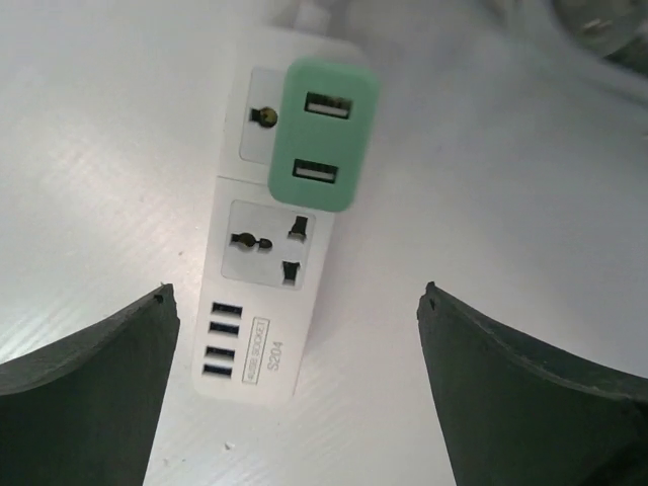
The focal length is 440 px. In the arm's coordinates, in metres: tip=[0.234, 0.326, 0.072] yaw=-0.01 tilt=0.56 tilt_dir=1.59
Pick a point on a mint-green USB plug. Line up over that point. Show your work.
Mint-green USB plug: pixel (327, 108)
Going straight down, the gripper lands at: (300, 259)
Offset right in the picture ≈ 0.008 m
Offset up in the picture ≈ 0.060 m
Picture right, in the arm's axes = (cos(yaw), sin(yaw)) = (cos(-0.01), sin(-0.01)) = (1.000, -0.010)
Picture up, in the arm's axes = (-sin(yaw), cos(yaw)) = (0.010, 1.000)
Move = offset right × picture right + offset up × picture up = 0.008 × (1.000, -0.010) + 0.060 × (0.010, 1.000) = (0.009, 0.060) m
Target = tip + move = (0.234, 0.326) + (0.009, 0.060) = (0.243, 0.386) m
Distance to move = √(0.009² + 0.060²) = 0.061 m
Lined up already (within 0.02 m)? 0.061 ≥ 0.02, so no
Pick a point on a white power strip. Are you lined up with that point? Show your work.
White power strip: pixel (268, 240)
Going straight down, the gripper lands at: (300, 259)
Offset right in the picture ≈ -0.012 m
Offset up in the picture ≈ 0.008 m
Picture right, in the arm's axes = (cos(yaw), sin(yaw)) = (cos(-0.01), sin(-0.01)) = (1.000, -0.010)
Picture up, in the arm's axes = (-sin(yaw), cos(yaw)) = (0.010, 1.000)
Move = offset right × picture right + offset up × picture up = -0.012 × (1.000, -0.010) + 0.008 × (0.010, 1.000) = (-0.012, 0.008) m
Target = tip + move = (0.234, 0.326) + (-0.012, 0.008) = (0.222, 0.334) m
Distance to move = √((-0.012)² + 0.008²) = 0.014 m
Lined up (within 0.02 m)? 0.014 < 0.02, so yes
